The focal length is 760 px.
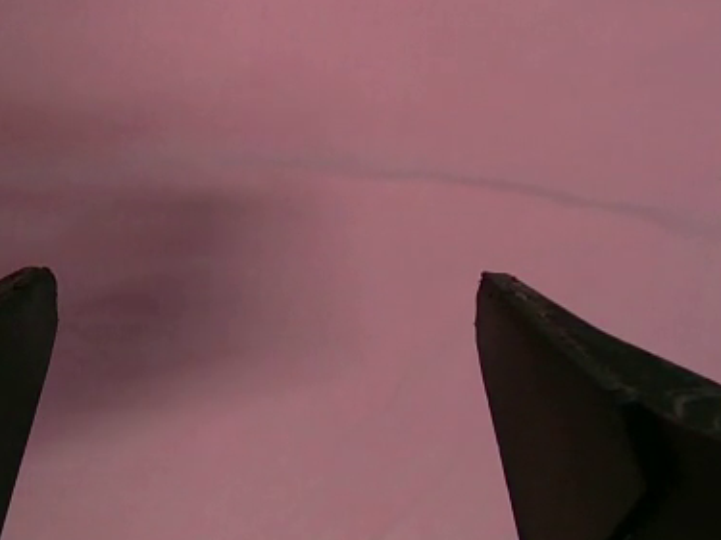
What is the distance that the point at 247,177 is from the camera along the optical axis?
0.223m

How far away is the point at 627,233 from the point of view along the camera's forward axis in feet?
1.025

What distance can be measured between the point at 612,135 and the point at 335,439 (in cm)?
15.3

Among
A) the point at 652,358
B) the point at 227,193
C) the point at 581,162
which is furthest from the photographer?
the point at 581,162

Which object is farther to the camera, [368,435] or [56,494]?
[368,435]

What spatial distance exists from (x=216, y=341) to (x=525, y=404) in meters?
0.134

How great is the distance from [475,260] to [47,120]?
15.7 cm

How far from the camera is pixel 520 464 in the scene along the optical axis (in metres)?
0.126

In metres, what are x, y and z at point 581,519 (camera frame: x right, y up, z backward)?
(0.028, -0.032, -0.102)

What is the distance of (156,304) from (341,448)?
0.304 ft

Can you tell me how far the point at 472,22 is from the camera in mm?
243

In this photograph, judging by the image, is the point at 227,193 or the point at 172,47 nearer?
the point at 172,47

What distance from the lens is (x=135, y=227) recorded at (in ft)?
0.694

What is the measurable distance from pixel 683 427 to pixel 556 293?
231mm

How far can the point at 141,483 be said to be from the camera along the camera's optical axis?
241 mm

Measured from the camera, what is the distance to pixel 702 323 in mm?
359

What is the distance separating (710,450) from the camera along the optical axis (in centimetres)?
7.1

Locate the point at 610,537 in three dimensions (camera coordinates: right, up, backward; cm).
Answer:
(2.9, -3.1, -9.3)

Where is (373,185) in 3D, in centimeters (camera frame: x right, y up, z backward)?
(0.4, 2.8, -24.7)

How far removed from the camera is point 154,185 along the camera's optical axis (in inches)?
8.27

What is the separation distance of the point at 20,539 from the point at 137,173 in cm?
11.9

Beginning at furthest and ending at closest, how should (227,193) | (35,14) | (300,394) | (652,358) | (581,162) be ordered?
(581,162)
(300,394)
(227,193)
(35,14)
(652,358)

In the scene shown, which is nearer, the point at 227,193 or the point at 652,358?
the point at 652,358
